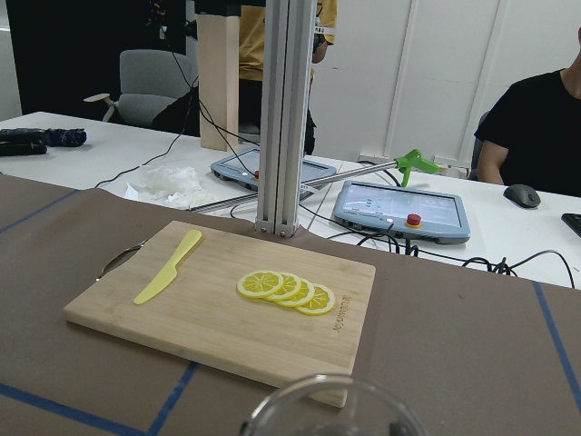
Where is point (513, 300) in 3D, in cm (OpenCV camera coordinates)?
(30.9, 11.6, 58.4)

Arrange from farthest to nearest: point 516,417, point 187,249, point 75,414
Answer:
point 187,249 > point 516,417 > point 75,414

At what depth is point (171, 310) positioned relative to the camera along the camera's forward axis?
49.2 cm

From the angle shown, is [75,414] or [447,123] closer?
[75,414]

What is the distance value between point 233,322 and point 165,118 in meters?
1.237

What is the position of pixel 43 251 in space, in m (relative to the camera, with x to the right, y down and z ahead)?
(-0.361, 0.050, 0.608)

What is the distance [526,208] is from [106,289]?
1045 mm

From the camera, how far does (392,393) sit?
1.393 ft

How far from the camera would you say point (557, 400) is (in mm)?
437

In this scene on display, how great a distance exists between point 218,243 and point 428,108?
2.064 metres

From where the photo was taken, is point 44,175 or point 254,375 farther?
point 44,175

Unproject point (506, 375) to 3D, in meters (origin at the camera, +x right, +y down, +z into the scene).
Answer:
(0.236, 0.175, 0.462)

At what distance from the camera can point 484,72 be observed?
221.8 centimetres

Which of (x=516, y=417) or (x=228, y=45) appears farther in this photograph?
(x=228, y=45)

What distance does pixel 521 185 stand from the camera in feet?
3.853

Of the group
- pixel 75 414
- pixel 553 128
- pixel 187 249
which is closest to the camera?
pixel 75 414

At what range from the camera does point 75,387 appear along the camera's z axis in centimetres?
40.8

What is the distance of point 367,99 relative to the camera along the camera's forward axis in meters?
2.434

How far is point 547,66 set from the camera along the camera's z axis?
2.141m

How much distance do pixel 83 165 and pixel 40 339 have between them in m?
0.812

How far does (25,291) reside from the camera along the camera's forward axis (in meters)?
0.529

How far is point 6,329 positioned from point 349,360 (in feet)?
1.253

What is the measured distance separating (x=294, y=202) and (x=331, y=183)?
529 millimetres
